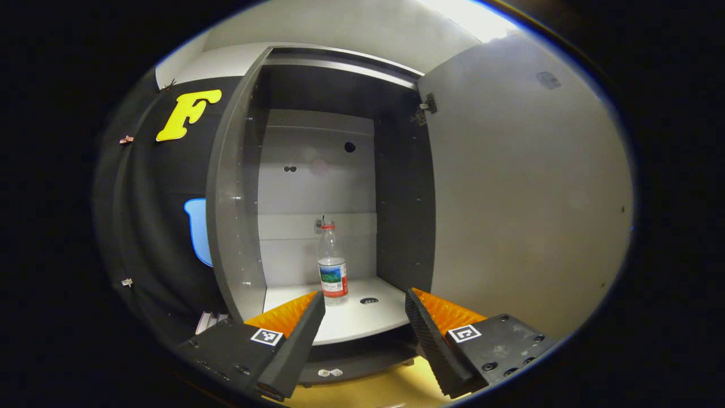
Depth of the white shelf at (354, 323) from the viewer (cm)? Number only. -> 29.7
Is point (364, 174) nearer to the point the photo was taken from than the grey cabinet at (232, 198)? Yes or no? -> No
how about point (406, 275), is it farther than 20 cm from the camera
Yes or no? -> Yes
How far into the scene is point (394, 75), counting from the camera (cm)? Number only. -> 31.4
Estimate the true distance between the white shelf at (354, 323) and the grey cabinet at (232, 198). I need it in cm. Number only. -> 34.4
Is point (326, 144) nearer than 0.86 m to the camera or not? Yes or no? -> Yes
